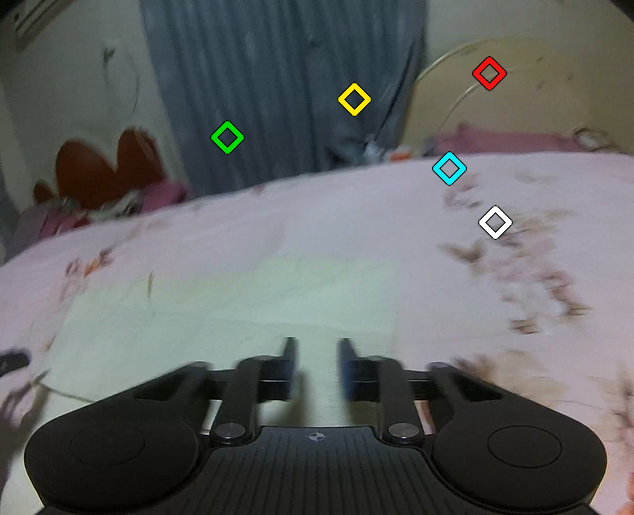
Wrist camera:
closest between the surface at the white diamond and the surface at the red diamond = The surface at the white diamond
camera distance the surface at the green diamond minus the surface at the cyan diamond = 95.1 cm
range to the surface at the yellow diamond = 125.2 cm
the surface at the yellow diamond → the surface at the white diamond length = 124.3 cm
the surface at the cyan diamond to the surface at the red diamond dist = 129.7 cm
